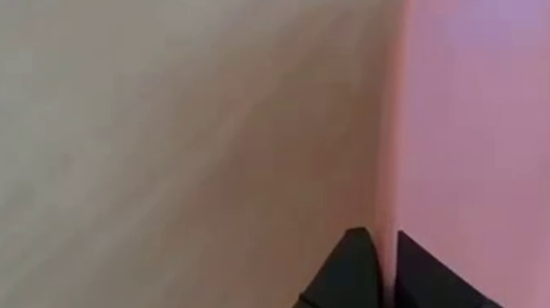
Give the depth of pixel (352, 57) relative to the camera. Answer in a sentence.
From where the picture was taken, pixel (352, 57) is about 0.223 meters away.
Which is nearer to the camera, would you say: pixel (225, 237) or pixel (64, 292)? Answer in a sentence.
Comparing pixel (225, 237) with pixel (64, 292), the nearer to the camera is pixel (64, 292).
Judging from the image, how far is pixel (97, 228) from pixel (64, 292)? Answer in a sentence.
The distance from pixel (97, 228) to pixel (64, 292) is 0.020 meters.
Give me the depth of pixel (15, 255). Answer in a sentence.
Pixel (15, 255) appears at a camera distance of 0.156 meters.
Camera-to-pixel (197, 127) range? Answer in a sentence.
The estimated depth of pixel (197, 127) from the camera is 0.187 meters.
